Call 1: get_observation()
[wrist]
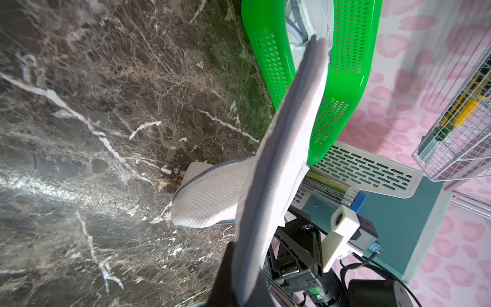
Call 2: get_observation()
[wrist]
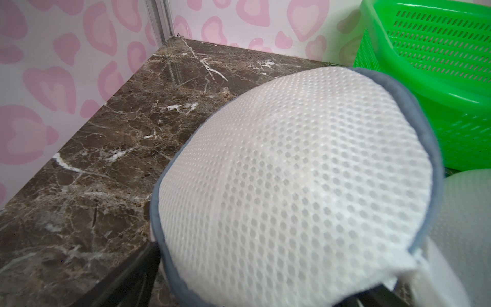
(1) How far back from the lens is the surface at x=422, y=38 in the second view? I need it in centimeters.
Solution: roughly 26.7 cm
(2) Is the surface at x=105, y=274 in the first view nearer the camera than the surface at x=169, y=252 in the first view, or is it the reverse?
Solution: the surface at x=105, y=274 in the first view
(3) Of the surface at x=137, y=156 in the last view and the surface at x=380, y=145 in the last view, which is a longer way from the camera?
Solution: the surface at x=137, y=156 in the last view
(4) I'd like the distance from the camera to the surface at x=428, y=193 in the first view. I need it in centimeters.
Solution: roughly 39.6 cm
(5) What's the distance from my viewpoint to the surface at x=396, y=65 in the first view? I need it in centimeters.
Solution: roughly 39.3 cm
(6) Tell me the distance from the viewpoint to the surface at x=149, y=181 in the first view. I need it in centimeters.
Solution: roughly 24.7 cm
